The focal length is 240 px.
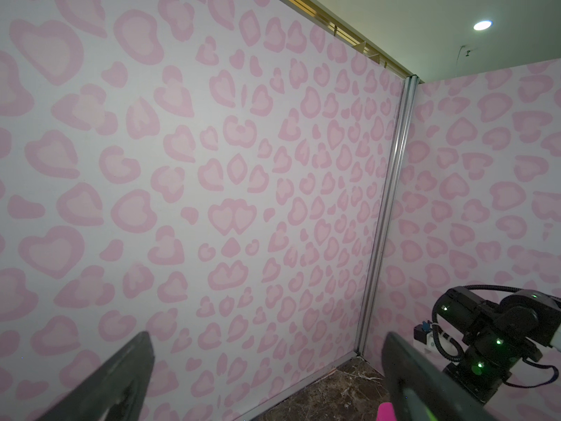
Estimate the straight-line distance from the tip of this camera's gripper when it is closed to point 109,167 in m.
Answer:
0.40

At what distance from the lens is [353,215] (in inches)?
31.46

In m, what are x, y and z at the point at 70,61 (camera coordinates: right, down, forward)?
(-0.295, -0.196, 0.311)

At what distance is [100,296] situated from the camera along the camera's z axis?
0.38 metres

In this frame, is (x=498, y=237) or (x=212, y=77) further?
(x=498, y=237)

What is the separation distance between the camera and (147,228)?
410 millimetres

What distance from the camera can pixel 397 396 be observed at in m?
0.09

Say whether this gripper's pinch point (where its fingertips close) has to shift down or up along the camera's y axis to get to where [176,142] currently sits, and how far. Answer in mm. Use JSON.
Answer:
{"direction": "up", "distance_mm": 167}

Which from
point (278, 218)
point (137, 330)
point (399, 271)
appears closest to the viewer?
point (137, 330)

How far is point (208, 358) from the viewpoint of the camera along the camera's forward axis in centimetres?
53.6

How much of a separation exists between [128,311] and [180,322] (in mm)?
105

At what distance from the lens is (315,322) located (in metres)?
0.77

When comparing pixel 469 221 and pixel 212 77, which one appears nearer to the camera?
pixel 212 77

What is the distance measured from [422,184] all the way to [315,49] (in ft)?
1.74

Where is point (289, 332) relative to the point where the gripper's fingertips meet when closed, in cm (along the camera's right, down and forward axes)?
(3.1, 28.7, 60.5)

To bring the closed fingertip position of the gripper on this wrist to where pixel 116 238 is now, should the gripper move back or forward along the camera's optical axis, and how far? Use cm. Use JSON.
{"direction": "forward", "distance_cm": 28.9}

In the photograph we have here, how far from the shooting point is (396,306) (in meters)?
0.88

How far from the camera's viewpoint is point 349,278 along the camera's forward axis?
84.8 centimetres

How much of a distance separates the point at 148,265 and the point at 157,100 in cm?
27.7

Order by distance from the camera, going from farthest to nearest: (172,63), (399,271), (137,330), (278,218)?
(399,271)
(278,218)
(137,330)
(172,63)

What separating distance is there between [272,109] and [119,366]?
1.764 ft

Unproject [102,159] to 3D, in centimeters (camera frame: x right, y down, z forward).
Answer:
(-28.1, -7.6, 35.3)

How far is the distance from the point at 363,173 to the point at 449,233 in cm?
30.7

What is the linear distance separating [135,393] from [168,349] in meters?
0.48

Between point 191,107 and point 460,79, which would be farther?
point 460,79

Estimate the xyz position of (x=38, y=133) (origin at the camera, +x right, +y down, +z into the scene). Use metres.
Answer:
(-0.334, -0.100, 0.301)

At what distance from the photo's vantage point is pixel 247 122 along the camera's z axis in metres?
0.51
